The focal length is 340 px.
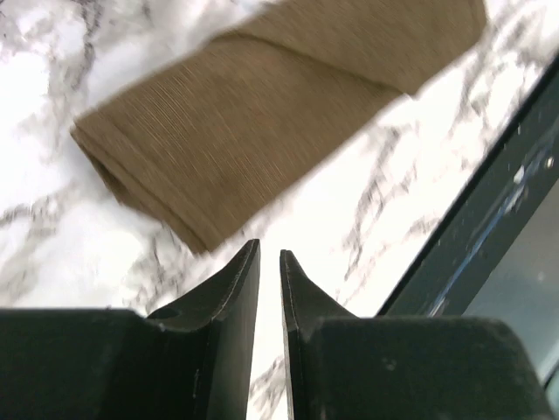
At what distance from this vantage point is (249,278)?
12.6cm

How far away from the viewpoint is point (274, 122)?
17.4 centimetres

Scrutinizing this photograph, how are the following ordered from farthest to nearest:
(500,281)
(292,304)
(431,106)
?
(500,281) → (431,106) → (292,304)

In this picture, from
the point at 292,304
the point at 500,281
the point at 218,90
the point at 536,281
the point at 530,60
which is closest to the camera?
the point at 292,304

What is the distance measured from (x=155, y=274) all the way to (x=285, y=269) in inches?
4.61

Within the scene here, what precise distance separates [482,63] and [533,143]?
0.138 m

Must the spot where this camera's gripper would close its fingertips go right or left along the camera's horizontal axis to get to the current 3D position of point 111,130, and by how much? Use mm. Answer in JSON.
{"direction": "left", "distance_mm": 64}

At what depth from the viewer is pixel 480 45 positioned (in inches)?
10.55

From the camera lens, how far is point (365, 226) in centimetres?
27.6

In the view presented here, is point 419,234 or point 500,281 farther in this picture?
point 500,281

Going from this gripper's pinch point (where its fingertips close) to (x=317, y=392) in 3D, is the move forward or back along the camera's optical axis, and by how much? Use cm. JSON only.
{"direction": "back", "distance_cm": 11.1}

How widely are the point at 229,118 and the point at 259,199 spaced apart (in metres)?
0.047

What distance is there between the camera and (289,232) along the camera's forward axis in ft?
0.788

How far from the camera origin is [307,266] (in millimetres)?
260

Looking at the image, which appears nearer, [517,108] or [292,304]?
[292,304]

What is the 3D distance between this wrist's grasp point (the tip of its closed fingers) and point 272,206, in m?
0.080

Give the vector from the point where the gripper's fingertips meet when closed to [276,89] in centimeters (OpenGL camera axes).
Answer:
(0.4, 8.0, -1.9)

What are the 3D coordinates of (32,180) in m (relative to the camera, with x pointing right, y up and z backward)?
(-0.116, 0.015, -0.157)

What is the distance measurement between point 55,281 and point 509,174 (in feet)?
1.339

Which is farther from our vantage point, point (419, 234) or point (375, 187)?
point (419, 234)

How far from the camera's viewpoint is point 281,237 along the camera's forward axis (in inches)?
9.39

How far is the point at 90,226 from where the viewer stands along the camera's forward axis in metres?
0.176

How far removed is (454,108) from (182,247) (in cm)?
24.0

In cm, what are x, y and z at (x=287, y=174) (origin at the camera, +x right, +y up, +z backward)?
(0.3, 2.2, -18.9)

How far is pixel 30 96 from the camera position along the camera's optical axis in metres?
0.146

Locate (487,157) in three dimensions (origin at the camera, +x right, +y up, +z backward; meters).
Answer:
(0.199, 0.054, -0.328)

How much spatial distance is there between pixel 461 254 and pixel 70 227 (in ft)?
1.169
